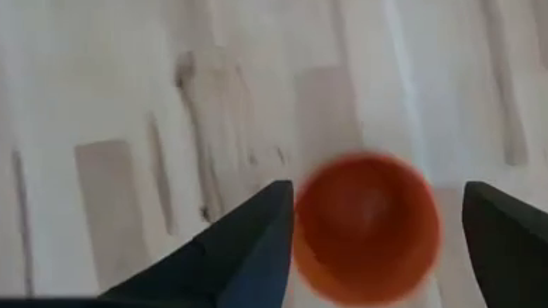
| range to the point at (142,68) (centimeters) | 37.8 |
| closer to viewer the point at (99,166) vs the point at (545,218) | point at (545,218) |
| the point at (113,48) camera depth (centimeters) | 38.1 |
| camera range to the point at (169,186) (centimeters) | 37.8 |
